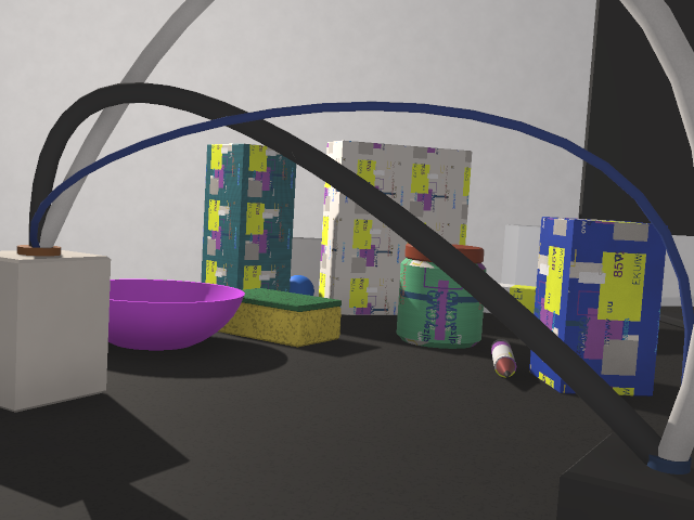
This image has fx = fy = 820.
The z-distance from the camera to the bowl at (168, 317) is 66.9 cm.
Behind the spot at pixel (612, 267), at a greater camera distance, sits the jar at (437, 303), by 15.7 cm.
Measured from the camera, the sponge at (285, 317) is 76.3 cm away.
The distance from the camera to the spot at pixel (657, 399) is 63.6 cm.
